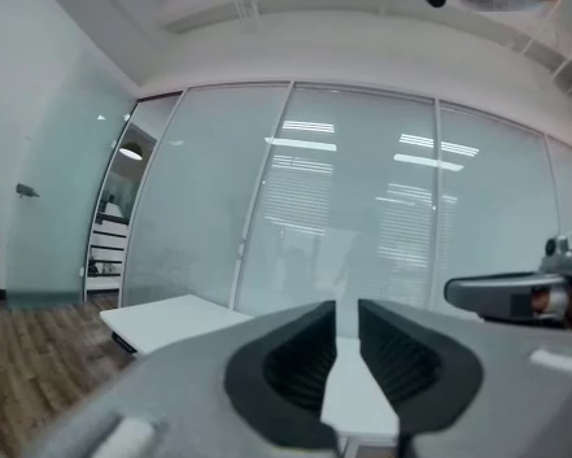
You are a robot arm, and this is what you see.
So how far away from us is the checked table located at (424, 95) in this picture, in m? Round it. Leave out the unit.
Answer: not in this picture
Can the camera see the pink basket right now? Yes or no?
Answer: no
What's the camera depth reading for point (274, 52), in m? Round it. Leave out the unit.
Answer: 1.41
Please tell me the depth of the white table located at (169, 323) as seen from the camera. [m] Round it. Leave out the unit.
Answer: 0.81
How much distance separates the camera from point (396, 108), in m? Round it. Leave out the unit.
Answer: 1.07
